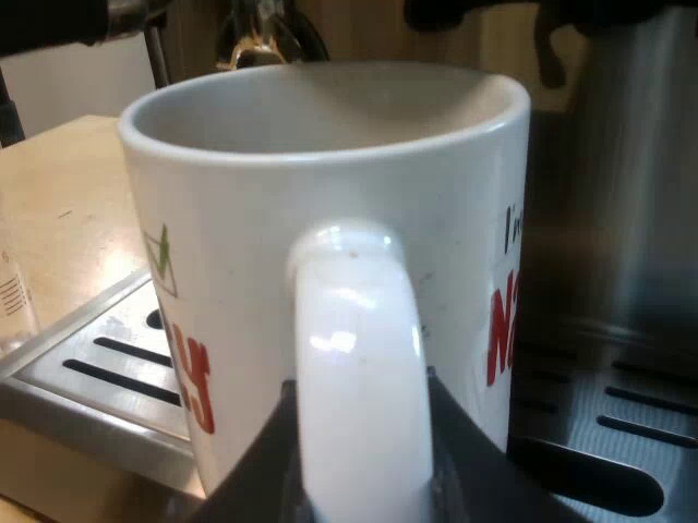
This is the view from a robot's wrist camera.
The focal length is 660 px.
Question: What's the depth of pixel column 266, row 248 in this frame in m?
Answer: About 0.116 m from the camera.

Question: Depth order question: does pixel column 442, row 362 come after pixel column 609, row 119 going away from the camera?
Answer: No

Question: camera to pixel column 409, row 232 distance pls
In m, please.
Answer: That's 0.121 m.

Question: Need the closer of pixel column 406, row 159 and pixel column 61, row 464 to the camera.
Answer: Pixel column 406, row 159 is nearer the lens.

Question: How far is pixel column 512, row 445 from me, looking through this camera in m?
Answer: It's roughly 0.212 m from the lens.

